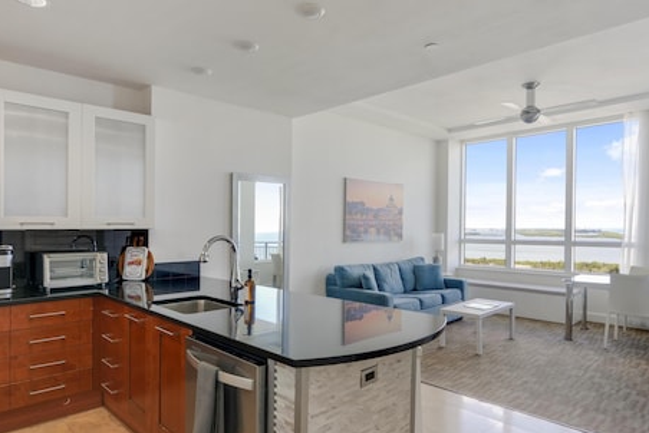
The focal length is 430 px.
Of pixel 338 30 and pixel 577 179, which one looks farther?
pixel 577 179

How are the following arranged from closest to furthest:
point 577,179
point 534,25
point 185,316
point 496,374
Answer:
point 185,316 → point 534,25 → point 496,374 → point 577,179

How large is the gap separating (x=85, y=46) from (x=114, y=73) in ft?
1.76

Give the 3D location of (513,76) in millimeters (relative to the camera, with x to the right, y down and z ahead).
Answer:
(1960, -1447, 4624)

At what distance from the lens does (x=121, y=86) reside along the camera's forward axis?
3.91 m

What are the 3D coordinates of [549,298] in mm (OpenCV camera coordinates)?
(3309, 1228, 6400)

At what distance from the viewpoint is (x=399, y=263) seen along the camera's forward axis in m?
6.43

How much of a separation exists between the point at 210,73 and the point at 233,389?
2.59 meters

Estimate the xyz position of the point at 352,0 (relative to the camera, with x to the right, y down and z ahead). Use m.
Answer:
(0.15, -1.16, 2.40)

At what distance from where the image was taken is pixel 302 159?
5.38m

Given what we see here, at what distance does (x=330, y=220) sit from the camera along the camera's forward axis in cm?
571

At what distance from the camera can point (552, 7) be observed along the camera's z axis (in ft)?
8.07

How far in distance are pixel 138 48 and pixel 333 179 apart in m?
3.14

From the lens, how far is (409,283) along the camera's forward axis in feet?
20.9

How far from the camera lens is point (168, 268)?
12.8 feet

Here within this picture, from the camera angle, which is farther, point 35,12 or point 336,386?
point 35,12

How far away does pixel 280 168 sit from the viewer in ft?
15.8

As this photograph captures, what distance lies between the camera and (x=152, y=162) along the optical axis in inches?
145

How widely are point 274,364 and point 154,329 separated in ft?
3.63

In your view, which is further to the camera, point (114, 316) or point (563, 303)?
point (563, 303)

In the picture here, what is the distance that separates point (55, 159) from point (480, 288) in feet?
20.3

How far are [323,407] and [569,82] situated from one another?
4676 mm

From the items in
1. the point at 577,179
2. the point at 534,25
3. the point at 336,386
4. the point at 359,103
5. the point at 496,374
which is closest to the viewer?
the point at 336,386
